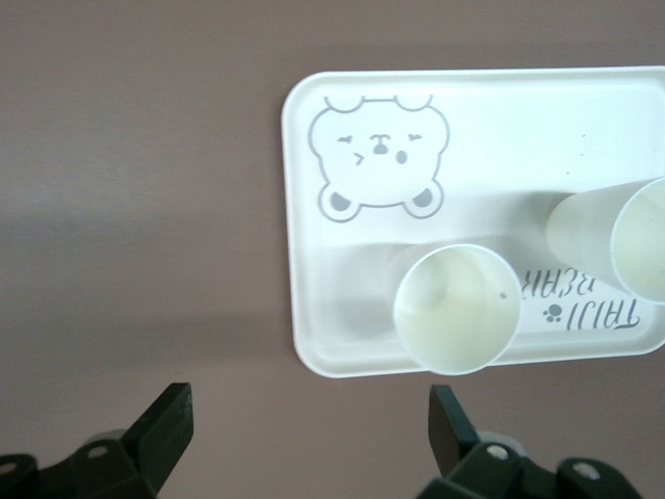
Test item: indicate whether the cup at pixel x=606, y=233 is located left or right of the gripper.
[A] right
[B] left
[A]
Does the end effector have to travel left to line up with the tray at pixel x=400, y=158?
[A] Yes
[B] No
[B]
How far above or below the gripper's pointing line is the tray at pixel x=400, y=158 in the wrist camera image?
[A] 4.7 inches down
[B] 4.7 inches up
[B]
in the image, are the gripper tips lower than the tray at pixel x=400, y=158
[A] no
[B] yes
[B]
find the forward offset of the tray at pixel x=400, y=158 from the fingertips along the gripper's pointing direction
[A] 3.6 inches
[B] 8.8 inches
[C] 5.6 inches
[C]
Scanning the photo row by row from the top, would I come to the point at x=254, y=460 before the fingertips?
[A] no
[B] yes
[A]
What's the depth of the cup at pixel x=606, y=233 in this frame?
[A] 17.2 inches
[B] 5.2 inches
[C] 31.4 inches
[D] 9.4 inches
[D]
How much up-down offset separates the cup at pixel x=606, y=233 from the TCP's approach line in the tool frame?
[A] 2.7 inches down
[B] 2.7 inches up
[B]
